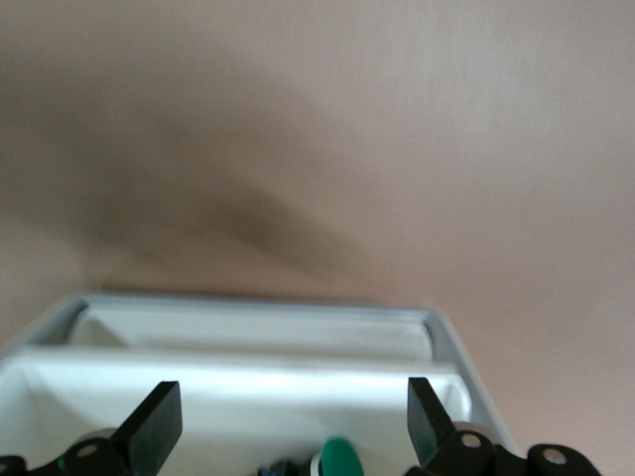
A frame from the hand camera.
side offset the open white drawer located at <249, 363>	0.029 m to the left
